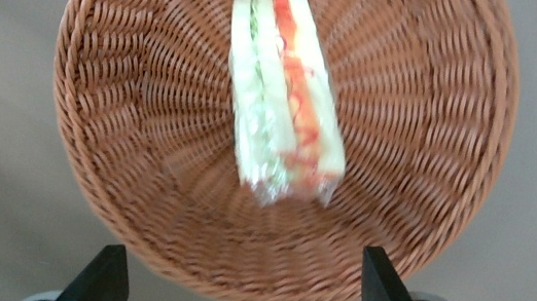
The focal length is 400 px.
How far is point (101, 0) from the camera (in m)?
0.252
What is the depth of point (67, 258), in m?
0.344
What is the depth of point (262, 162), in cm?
21.9
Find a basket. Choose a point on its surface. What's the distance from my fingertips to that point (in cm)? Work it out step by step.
Where the fingertips would meet: pixel (247, 252), depth ~ 16.3 cm
Basket: pixel (398, 88), depth ~ 28.9 cm
Forward = object depth - fingertip depth = 28.9 - 16.3 = 12.6 cm
Right of the fingertips ~ 10.0 cm
Down from the fingertips ~ -7.8 cm
Total distance = sqrt(forward**2 + right**2 + down**2) = sqrt(12.6**2 + 10.0**2 + (-7.8)**2) = 17.9 cm
